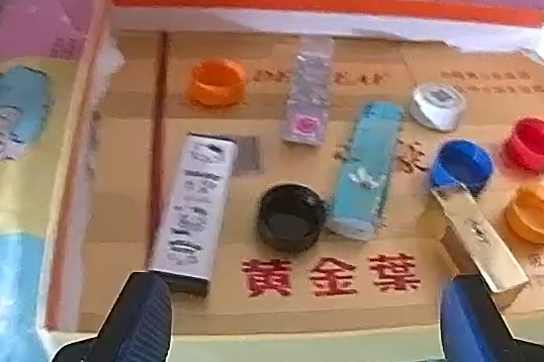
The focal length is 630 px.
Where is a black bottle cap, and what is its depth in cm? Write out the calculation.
Position in the image: (290, 218)
Edge pixels: (257, 209), (322, 226)
Span in pixels = √((322 − 257)² + (226 − 209)²) = 67 px
Real span ≈ 3.0 cm
Distance = focal length × real span / span in pixels = 630 × 3.0 / 67 = 28.2 cm
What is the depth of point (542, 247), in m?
0.290
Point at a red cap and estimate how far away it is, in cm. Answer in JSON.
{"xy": [532, 146], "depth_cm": 33.7}
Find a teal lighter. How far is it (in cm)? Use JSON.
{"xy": [363, 178], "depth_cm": 28.8}
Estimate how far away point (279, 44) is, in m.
0.381
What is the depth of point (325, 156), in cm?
31.1
